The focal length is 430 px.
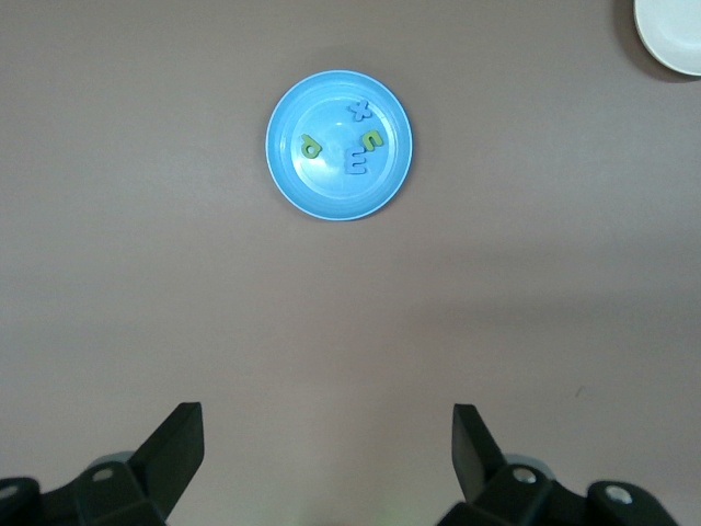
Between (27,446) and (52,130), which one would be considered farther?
(27,446)

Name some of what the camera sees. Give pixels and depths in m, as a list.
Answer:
- cream plate (674, 33): 0.561 m
- table (325, 439): 0.662 m
- blue plate (330, 186): 0.600 m

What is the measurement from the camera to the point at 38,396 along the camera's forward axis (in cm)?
66.4

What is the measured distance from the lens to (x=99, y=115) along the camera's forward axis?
1.969 ft

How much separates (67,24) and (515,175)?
2.160 ft

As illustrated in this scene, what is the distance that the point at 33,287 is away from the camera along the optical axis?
2.096 feet

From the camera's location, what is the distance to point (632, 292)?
2.023ft

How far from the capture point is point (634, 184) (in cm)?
59.5

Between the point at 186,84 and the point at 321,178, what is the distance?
0.229 metres

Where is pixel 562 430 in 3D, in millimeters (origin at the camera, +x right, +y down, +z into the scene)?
(321, 250, 649)

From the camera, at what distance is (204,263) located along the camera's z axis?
24.66 inches

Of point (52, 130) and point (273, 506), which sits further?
point (273, 506)

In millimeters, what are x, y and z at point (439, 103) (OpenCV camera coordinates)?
(119, -227, 586)

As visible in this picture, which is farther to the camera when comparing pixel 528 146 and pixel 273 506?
pixel 273 506

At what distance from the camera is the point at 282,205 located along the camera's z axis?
611 mm

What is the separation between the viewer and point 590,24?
22.31 inches

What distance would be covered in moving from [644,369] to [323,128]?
0.593 meters

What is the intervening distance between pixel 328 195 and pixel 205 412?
0.387 meters
